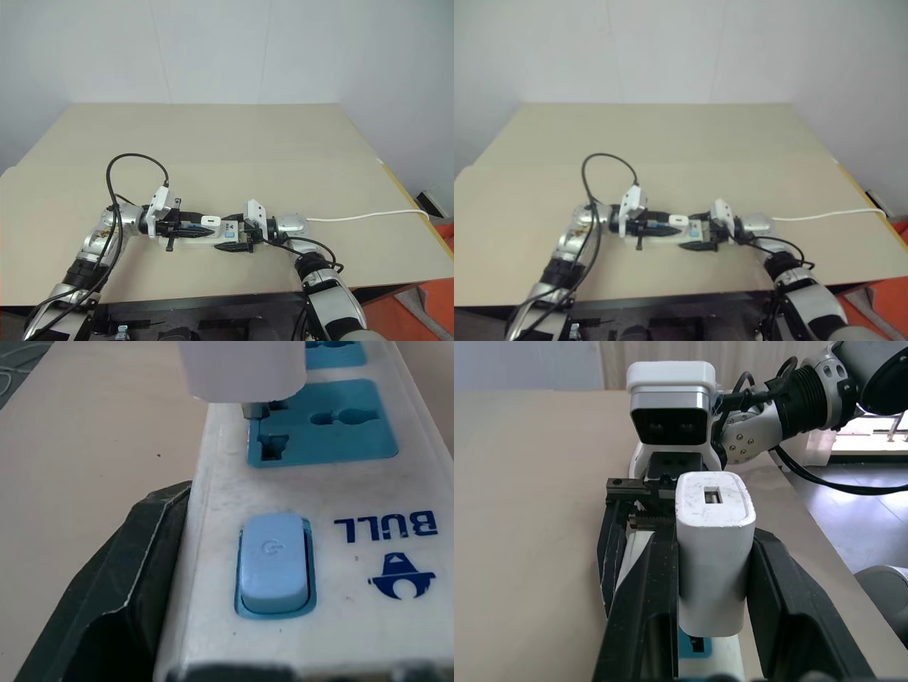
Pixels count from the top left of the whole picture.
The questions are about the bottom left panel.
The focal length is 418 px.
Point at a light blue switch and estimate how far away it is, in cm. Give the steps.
Pixel: (271, 562)
Edges: (268, 513), (275, 613)
Size in pixels = √((275 - 268)² + (613 - 513)²) = 100 px
True size ≈ 1.7 cm
Distance from the camera = focal length · true size / size in pixels = 418 · 1.7 / 100 = 7.1 cm
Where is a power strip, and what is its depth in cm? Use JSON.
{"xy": [343, 512], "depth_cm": 7.5}
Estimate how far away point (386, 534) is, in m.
0.07
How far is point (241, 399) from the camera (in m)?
0.07
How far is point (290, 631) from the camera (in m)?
0.06
